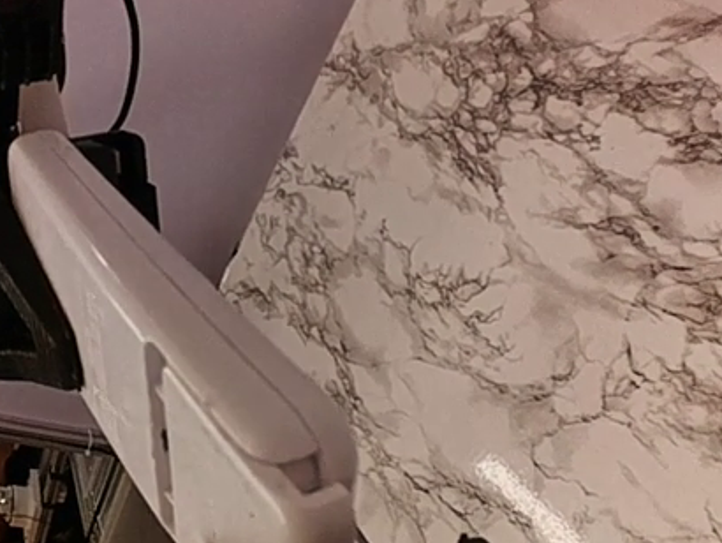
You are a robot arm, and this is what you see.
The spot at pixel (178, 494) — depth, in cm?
9.4
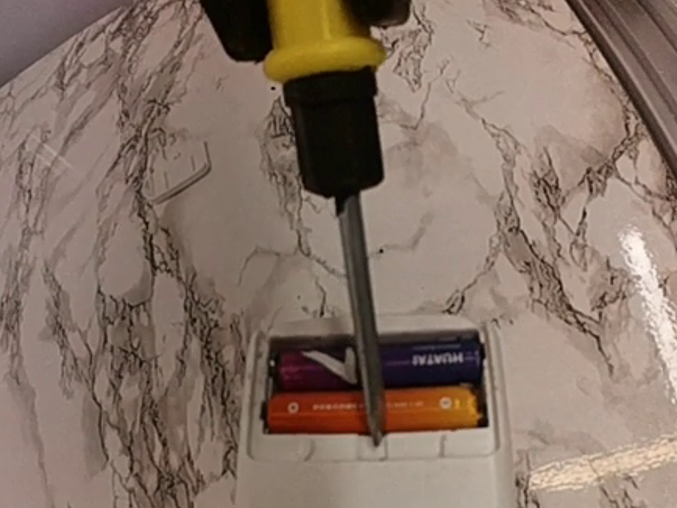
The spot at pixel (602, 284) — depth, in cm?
22.3
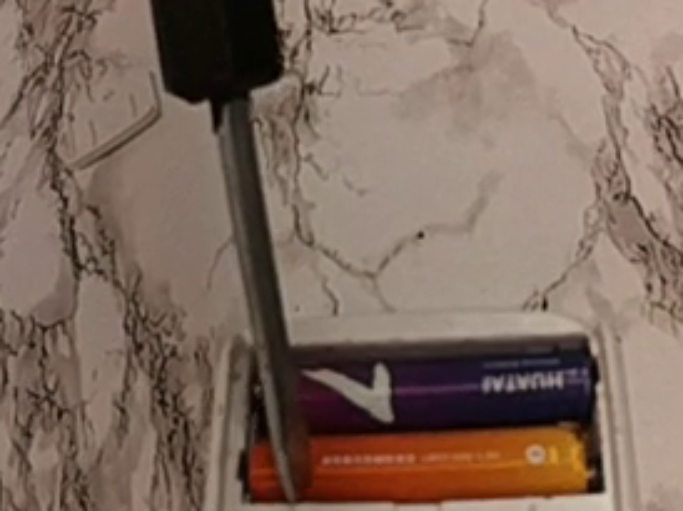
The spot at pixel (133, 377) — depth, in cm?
31.2
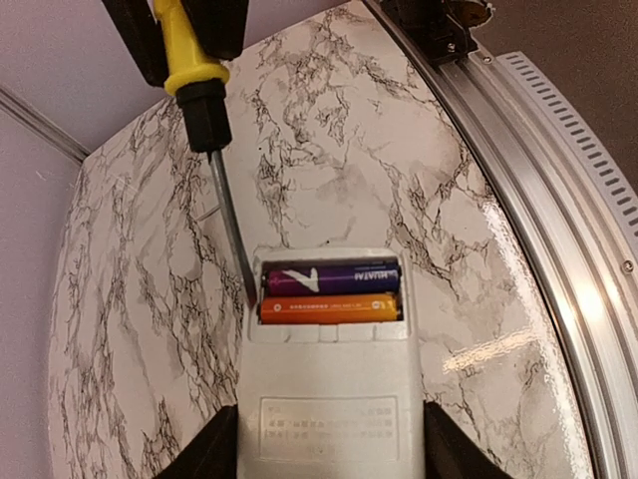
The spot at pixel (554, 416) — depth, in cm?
18.9
